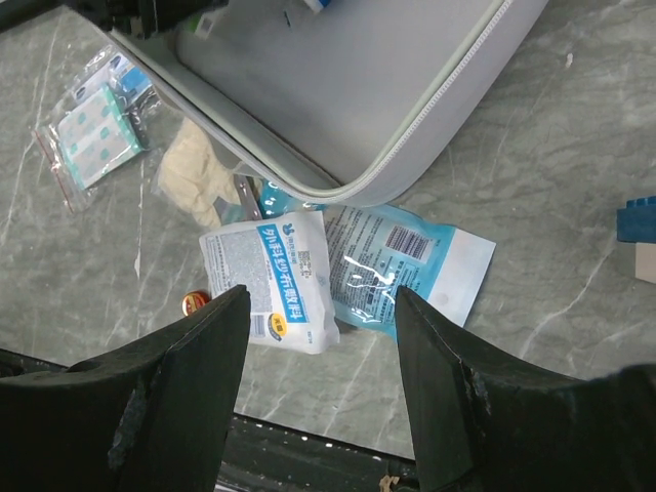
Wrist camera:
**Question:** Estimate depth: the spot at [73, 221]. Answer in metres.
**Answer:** 0.398 metres

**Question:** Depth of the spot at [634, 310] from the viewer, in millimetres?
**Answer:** 240 millimetres

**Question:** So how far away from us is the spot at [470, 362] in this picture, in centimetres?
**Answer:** 7.7 centimetres

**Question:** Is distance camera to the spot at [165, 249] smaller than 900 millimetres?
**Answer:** yes

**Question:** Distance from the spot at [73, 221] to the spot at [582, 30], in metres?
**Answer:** 0.455 metres

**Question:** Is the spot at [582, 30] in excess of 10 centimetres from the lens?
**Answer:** yes

